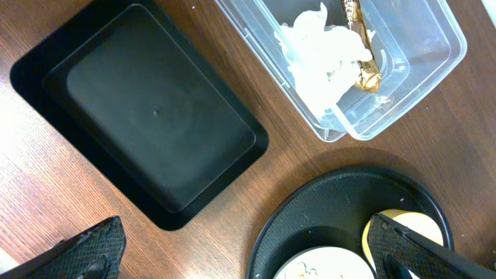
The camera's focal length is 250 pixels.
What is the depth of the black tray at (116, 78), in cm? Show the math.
Real size: about 28.0 cm
Edge pixels: (65, 24), (217, 193)
Size in pixels = sqrt((217 - 65)^2 + (193 - 24)^2) = 227 px
Depth = focal length * real size / size in pixels = 250 * 28.0 / 227 = 30.8 cm
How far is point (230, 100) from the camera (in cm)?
35.9
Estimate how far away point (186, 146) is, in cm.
35.6
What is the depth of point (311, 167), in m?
0.393
